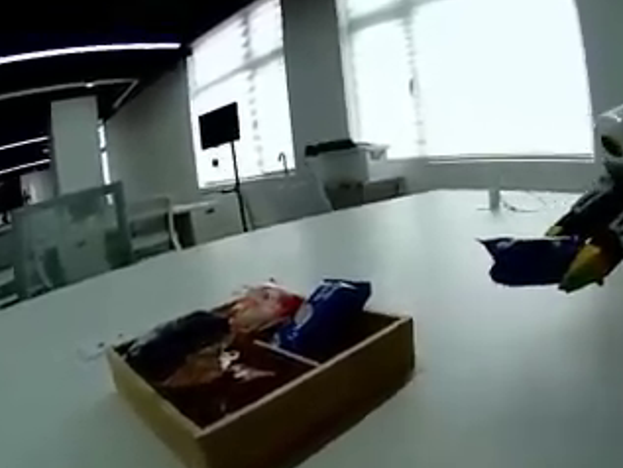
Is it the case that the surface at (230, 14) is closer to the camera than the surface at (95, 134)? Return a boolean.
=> True
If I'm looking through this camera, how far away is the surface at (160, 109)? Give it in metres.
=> 5.07 m.
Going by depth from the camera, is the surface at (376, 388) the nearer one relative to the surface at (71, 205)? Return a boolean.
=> True
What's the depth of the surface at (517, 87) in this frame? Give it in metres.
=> 2.13 m.
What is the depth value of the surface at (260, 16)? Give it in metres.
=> 3.56 m.
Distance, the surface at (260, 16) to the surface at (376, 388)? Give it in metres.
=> 3.99 m.
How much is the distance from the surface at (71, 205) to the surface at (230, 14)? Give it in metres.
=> 3.30 m.
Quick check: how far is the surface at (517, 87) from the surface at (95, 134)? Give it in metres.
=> 5.19 m.
